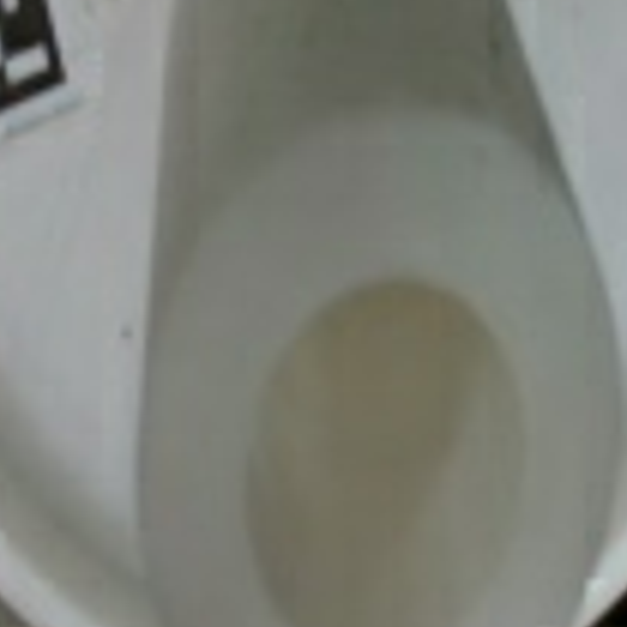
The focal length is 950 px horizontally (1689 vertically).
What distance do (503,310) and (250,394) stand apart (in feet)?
0.071

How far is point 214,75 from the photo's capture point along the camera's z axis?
8.7cm

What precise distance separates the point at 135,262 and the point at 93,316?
1.1cm

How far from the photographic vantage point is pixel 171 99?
0.323 feet

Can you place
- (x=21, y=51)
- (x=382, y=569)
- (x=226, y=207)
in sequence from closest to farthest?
1. (x=226, y=207)
2. (x=382, y=569)
3. (x=21, y=51)

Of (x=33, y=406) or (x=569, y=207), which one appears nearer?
(x=569, y=207)

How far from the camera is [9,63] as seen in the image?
0.182 metres

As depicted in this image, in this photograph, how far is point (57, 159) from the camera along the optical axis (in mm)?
185

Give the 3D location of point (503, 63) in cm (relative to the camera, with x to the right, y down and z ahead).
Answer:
(1.7, -1.3, 8.3)

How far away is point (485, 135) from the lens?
0.074 m

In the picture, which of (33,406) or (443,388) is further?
(33,406)

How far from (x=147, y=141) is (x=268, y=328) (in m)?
0.110

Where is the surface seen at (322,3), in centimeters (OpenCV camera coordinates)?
(0.1, -1.5, 8.3)

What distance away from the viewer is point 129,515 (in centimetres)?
20.2

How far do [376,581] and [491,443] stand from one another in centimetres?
1.4

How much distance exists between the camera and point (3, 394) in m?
0.195

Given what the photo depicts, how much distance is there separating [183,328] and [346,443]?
0.029 meters

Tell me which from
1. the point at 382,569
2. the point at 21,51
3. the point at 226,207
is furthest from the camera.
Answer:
the point at 21,51

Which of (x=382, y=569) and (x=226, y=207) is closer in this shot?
(x=226, y=207)

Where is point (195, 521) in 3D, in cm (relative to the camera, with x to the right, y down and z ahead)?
(-1.0, 1.0, 8.4)

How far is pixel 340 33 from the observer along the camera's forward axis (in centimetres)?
8.0

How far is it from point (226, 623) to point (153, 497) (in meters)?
0.010

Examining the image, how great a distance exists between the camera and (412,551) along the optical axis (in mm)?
96
